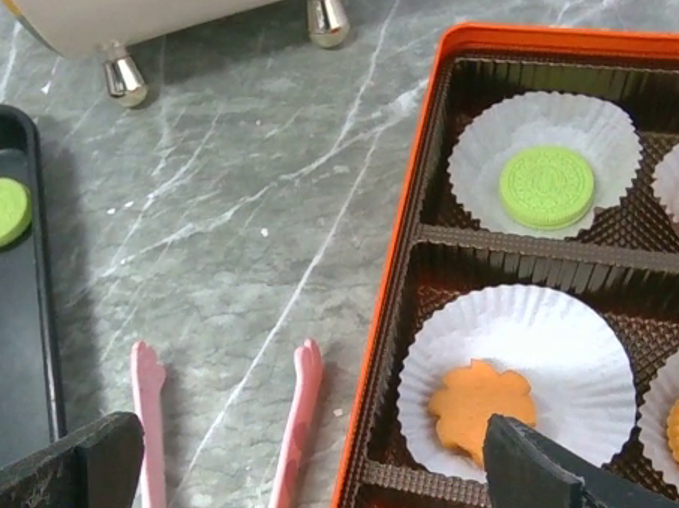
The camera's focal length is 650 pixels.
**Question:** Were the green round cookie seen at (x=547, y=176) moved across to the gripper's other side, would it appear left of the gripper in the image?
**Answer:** Yes

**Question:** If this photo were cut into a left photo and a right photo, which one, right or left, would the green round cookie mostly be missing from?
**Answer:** Left

